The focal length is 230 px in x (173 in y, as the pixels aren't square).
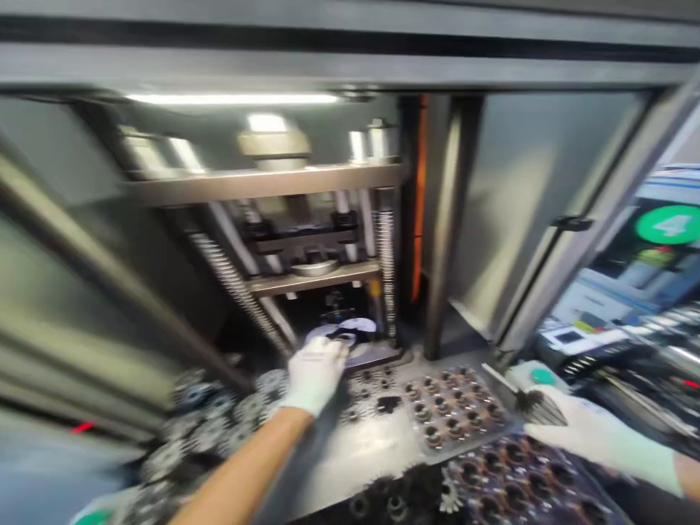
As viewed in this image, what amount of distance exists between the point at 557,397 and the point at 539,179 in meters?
0.43

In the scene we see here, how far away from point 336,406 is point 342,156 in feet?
2.21

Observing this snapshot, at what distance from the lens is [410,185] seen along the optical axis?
1.292ft

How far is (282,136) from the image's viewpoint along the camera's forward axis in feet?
0.81

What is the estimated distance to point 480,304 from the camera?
0.57 m

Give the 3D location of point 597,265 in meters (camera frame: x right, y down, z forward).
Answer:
(0.976, 0.015, 0.754)

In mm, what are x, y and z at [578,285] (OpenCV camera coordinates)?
(997, 138, 849)

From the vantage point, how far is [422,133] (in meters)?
0.34

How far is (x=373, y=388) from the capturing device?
49.4cm

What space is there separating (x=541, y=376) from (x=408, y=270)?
1.238 feet

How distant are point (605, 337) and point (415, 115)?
28.97 inches

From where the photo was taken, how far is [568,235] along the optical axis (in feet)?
0.79

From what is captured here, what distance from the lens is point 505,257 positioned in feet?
1.42

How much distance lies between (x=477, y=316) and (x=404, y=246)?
364 mm

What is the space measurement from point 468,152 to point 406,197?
17.8cm

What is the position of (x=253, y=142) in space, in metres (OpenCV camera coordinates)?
(-0.098, -0.165, 0.257)

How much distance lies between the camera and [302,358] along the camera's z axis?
40.1 cm

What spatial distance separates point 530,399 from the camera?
30.3 centimetres
